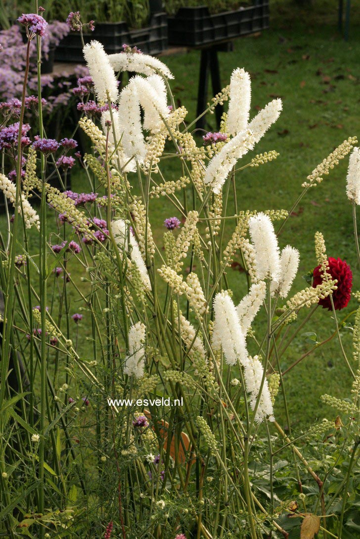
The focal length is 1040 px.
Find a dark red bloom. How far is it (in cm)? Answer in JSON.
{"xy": [341, 284], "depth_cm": 189.7}
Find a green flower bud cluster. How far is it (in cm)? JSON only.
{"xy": [207, 435], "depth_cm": 149.3}
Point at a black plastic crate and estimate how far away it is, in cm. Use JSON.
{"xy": [116, 39], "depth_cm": 477.6}
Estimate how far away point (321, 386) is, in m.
3.202
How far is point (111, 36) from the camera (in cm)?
477.6
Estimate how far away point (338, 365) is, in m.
3.321
